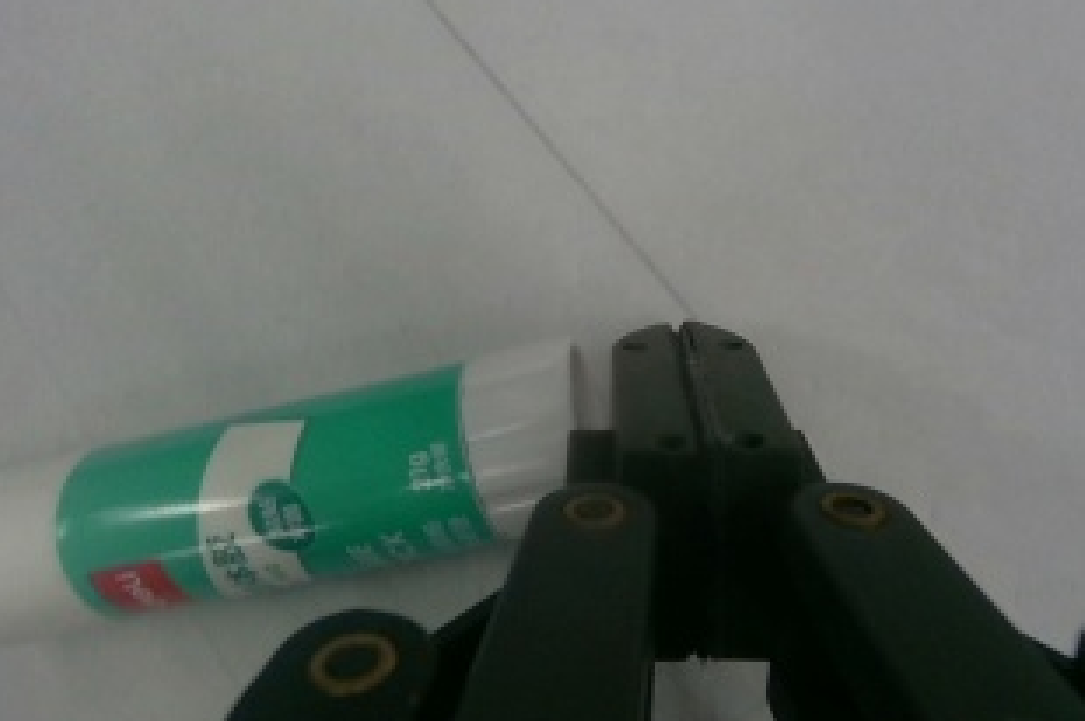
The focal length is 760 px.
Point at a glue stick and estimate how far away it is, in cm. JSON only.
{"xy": [390, 474], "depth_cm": 10.5}
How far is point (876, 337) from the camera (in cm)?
11.3
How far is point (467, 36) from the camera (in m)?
0.128
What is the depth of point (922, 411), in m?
0.111
